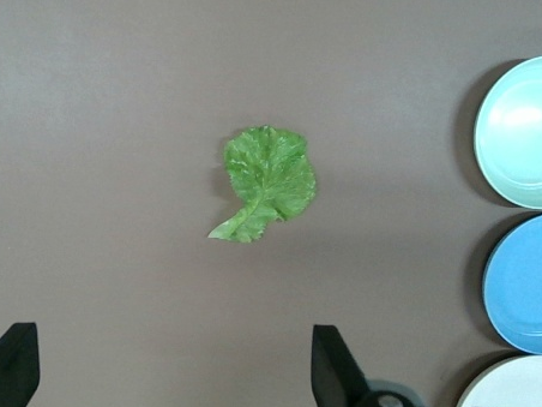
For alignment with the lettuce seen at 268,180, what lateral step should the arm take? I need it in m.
Right 0.091 meters.
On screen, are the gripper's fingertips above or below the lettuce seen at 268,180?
Below.
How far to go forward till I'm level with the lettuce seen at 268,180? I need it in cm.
43.2 centimeters.
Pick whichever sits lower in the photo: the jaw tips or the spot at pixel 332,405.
The spot at pixel 332,405.
